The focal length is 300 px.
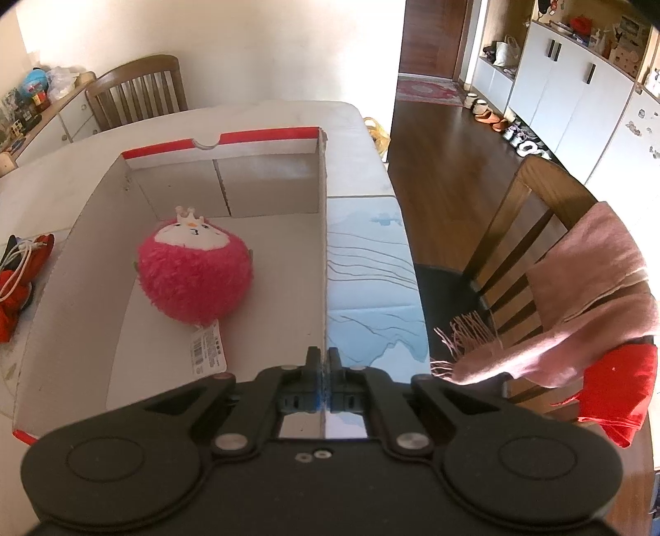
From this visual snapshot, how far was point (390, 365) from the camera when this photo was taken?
0.24 metres

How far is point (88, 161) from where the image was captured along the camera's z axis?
1.444 feet

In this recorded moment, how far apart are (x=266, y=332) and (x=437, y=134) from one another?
1956mm

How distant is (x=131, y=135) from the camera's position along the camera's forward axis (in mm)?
469

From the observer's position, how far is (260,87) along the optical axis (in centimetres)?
104.0

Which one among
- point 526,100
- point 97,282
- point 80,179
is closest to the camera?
point 97,282

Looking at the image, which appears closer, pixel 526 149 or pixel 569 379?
pixel 569 379

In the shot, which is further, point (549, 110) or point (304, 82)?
point (549, 110)

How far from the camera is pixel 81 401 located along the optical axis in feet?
0.56

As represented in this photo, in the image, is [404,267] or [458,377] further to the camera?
[458,377]

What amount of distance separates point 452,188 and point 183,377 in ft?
5.09

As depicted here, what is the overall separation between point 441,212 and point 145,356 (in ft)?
4.50

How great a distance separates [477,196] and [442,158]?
0.34 m

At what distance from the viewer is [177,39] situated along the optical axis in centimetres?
79.8

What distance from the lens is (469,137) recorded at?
5.745 feet

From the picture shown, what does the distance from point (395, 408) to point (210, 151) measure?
26.7 cm

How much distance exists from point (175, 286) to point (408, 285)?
0.20 meters

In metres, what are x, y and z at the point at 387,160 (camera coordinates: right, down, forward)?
(0.359, -0.664, 1.557)

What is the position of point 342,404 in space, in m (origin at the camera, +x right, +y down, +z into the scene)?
(0.007, 0.040, 0.096)

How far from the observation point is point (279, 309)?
0.27 metres

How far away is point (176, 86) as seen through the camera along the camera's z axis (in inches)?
34.64

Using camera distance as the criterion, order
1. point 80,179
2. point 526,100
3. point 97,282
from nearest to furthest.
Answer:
point 97,282
point 80,179
point 526,100

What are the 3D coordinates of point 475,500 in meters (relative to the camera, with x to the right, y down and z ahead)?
(0.026, 0.037, 0.037)
